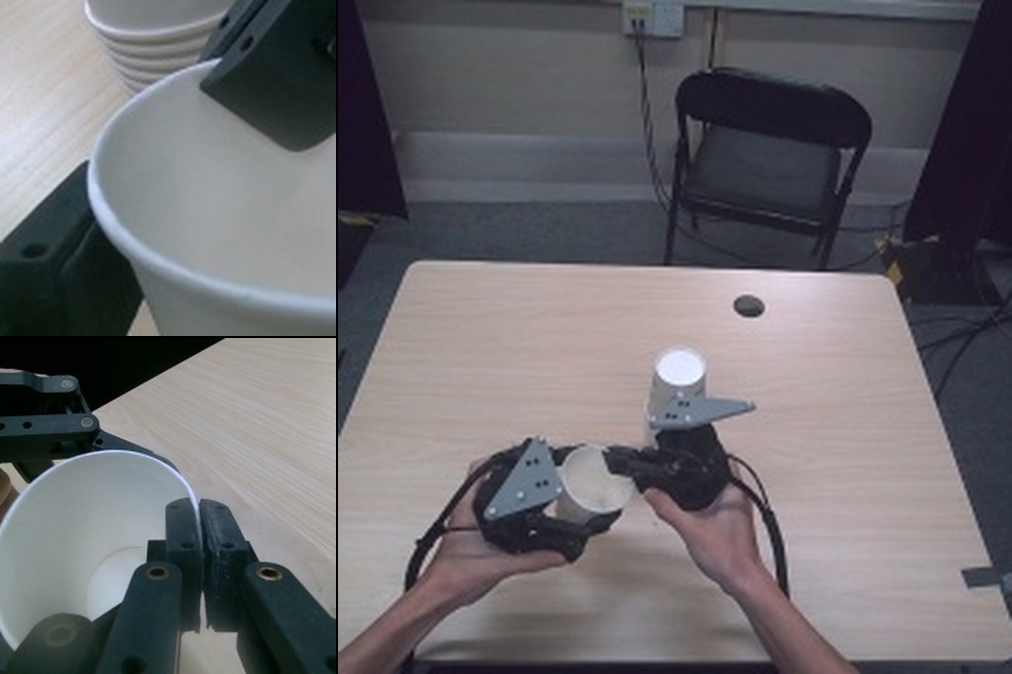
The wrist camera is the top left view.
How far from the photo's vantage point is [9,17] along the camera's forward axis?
460 mm

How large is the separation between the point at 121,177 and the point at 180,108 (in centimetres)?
1.6

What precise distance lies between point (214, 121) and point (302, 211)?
0.02 m

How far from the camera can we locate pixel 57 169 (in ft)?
1.03

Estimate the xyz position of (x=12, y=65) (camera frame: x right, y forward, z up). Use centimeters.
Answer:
(-9.8, 40.6, 6.8)

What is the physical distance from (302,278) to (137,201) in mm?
40

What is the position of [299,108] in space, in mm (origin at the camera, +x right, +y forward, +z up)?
(23, 100, 11)

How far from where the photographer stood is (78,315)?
0.07 m

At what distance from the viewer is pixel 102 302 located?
0.253 feet

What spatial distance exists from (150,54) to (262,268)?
0.340 ft

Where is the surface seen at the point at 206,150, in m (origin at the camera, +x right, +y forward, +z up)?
(0.006, 0.093, 0.003)

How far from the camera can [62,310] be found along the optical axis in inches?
2.75

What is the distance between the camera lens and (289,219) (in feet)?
0.33

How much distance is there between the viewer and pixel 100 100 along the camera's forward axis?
0.35 m

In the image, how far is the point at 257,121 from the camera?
0.09 metres

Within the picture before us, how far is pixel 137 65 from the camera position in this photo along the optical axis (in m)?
0.20
